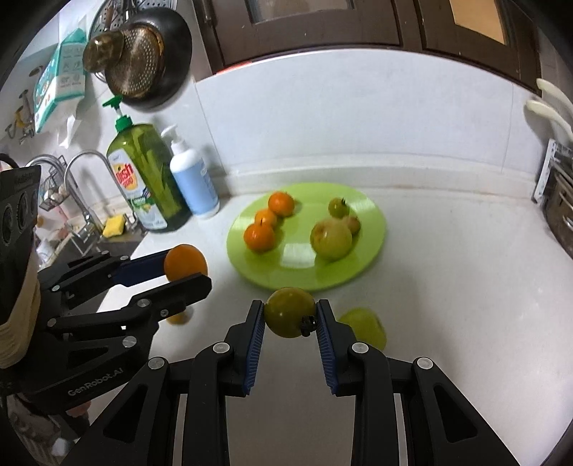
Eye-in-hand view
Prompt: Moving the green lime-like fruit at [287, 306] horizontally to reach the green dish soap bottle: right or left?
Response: left

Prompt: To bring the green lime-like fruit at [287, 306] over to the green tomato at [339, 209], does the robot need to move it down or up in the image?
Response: up

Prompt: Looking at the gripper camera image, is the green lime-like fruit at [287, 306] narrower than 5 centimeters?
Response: yes

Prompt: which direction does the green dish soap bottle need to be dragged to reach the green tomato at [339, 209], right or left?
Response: right

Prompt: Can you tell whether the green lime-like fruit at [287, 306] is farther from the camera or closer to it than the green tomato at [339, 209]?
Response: closer

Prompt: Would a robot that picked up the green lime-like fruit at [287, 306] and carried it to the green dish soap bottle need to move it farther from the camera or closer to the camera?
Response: farther

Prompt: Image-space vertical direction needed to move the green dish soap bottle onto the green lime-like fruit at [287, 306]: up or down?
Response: down

